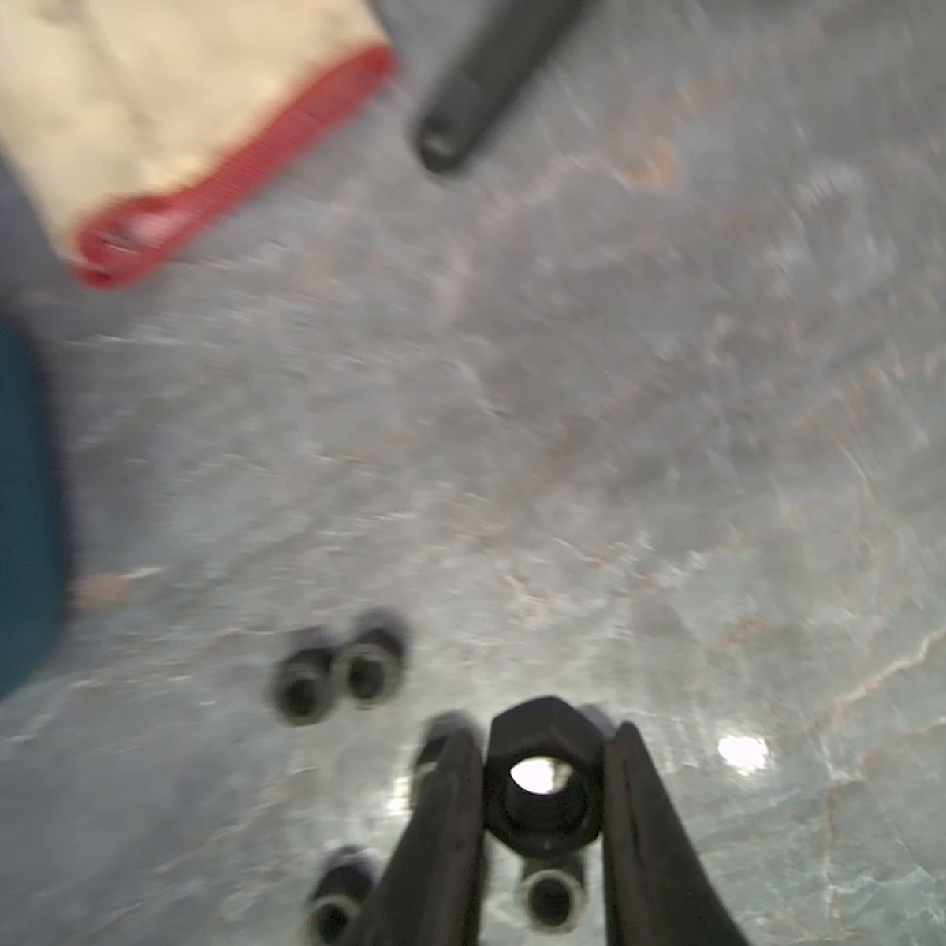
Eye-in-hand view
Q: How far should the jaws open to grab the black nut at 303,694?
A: 0.020 m
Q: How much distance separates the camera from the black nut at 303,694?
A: 0.183 m
